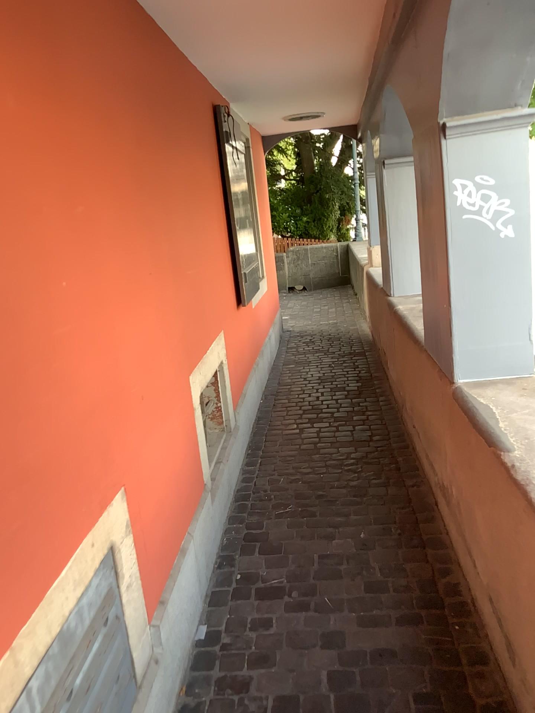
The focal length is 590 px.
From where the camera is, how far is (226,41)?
2.77 metres

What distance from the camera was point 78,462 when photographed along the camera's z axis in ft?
4.38

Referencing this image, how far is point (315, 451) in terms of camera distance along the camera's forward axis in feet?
11.6

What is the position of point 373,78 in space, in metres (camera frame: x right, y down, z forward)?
(0.68, -1.80, 3.86)

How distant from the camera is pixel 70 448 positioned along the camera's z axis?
1.30 meters

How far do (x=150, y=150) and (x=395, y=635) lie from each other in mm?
1908

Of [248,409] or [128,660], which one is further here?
[248,409]

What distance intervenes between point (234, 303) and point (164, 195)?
5.07 feet

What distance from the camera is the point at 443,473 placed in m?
2.44

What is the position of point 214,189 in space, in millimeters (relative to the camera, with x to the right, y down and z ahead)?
(-310, -949, 3414)

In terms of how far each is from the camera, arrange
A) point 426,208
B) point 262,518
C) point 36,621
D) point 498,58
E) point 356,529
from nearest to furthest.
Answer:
point 36,621
point 498,58
point 426,208
point 356,529
point 262,518

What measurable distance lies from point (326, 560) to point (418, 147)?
1.68 metres

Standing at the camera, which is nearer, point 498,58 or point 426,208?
point 498,58

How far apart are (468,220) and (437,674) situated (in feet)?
4.86

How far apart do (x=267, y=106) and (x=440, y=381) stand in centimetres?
305

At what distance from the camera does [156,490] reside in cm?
190

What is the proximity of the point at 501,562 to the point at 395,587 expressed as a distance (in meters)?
0.67

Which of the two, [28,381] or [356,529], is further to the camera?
[356,529]

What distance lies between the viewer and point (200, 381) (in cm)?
274

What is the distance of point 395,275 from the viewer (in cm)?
430

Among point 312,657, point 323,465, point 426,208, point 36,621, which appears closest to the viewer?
point 36,621

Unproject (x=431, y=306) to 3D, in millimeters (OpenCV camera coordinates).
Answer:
(644, -190, 2344)

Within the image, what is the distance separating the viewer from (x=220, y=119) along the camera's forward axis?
3.69 m
